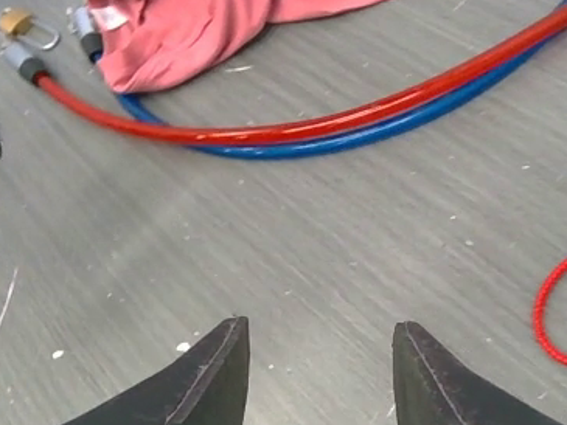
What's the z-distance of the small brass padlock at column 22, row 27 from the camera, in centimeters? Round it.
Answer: 66 centimeters
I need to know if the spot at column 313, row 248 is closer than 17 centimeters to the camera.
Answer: no
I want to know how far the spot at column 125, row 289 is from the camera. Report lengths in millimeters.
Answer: 463 millimeters
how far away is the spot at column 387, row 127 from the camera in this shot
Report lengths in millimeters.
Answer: 434 millimeters
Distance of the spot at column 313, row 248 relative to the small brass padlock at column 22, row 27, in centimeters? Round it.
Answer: 43 centimeters
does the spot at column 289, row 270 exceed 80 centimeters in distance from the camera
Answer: no
